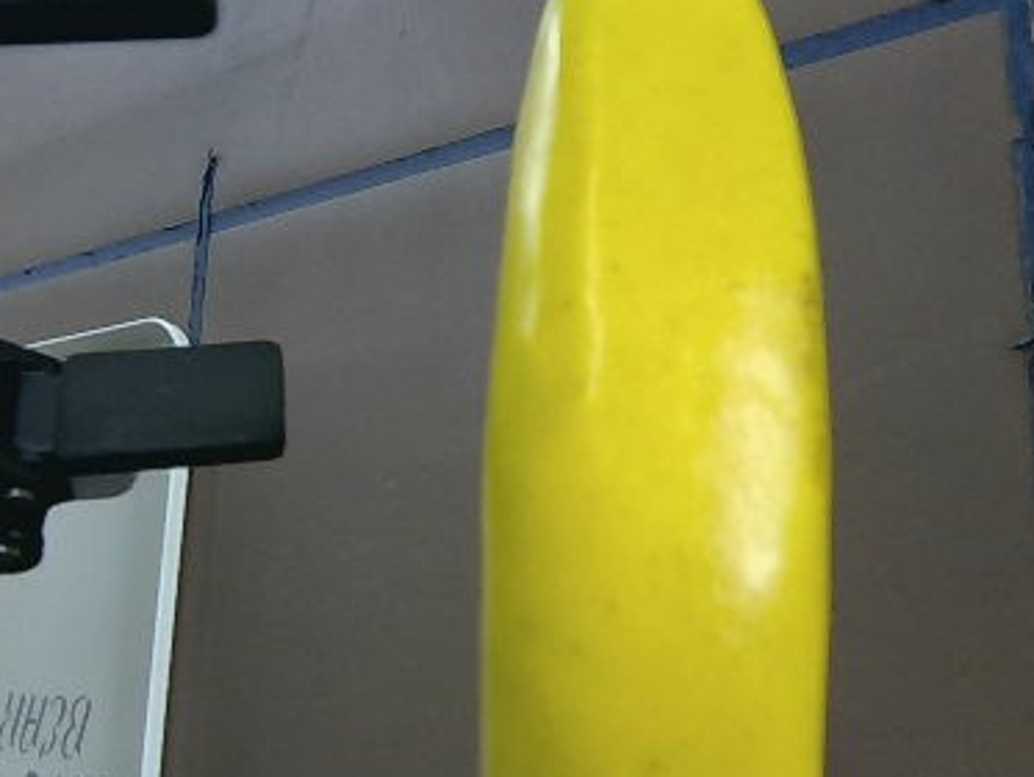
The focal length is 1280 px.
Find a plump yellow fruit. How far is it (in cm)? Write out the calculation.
Pixel: (661, 406)
Edges: (486, 449), (827, 454)
Apparent size = sqrt((827 - 486)^2 + (454 - 449)^2) = 341 px
Actual size: about 3.3 cm
Depth = focal length * actual size / apparent size = 1280 * 3.3 / 341 = 12.4 cm
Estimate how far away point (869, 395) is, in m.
0.40
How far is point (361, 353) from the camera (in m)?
0.55
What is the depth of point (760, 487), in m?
0.12
